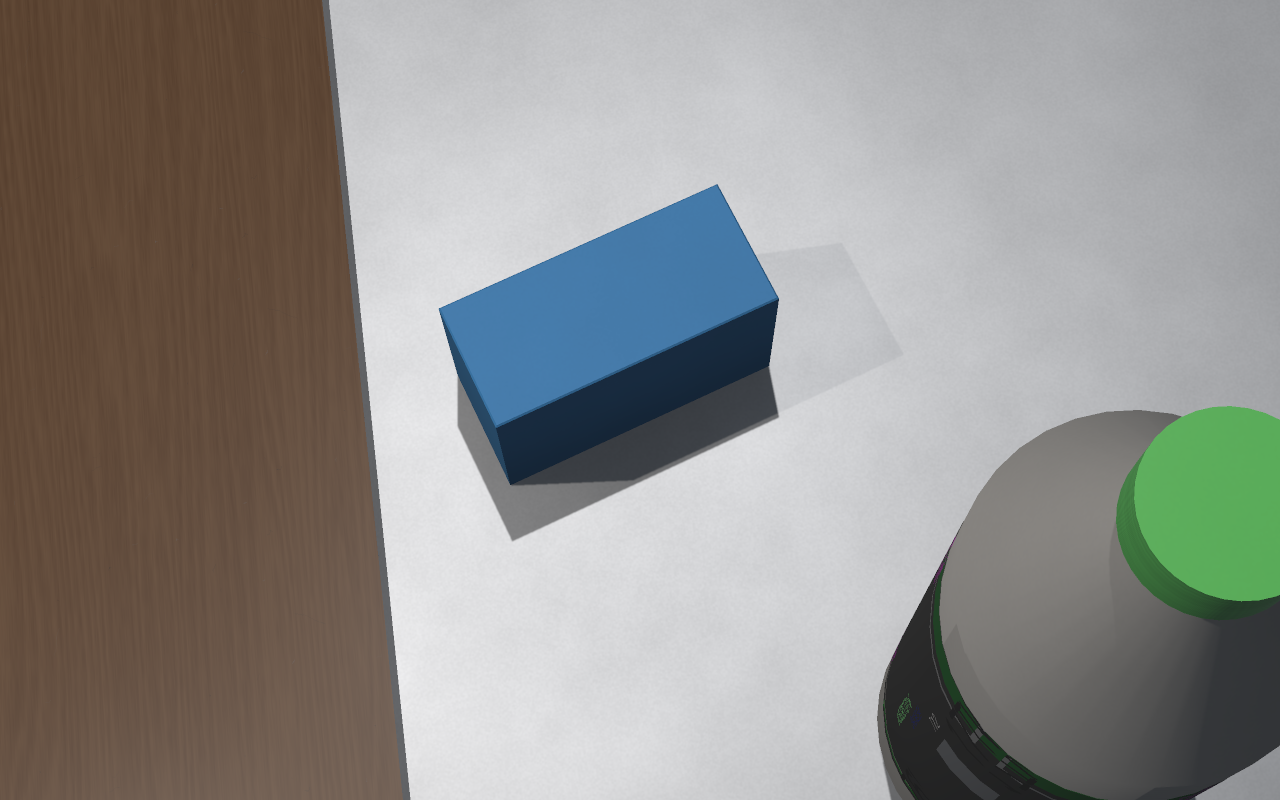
Looking at the bottle at <1100, 619> and the block at <613, 333>, what sits nearer the lens is the bottle.
distance from the block at <613, 333> to the bottle at <1100, 619> is roughly 0.17 meters
In camera coordinates, the spot at pixel <618, 434> has a depth of 0.52 meters.
The picture puts the spot at pixel <159, 460> at a depth of 1.16 meters.
In camera coordinates, the spot at pixel <1123, 425> has a depth of 0.36 meters.
The spot at pixel <220, 451> sits 1.16 meters from the camera.
In this image, the depth of the spot at pixel <638, 293> is roughly 0.48 meters.
Measured in 3D, the distance from the spot at pixel <159, 460> to the spot at pixel <982, 544> is 0.86 meters.
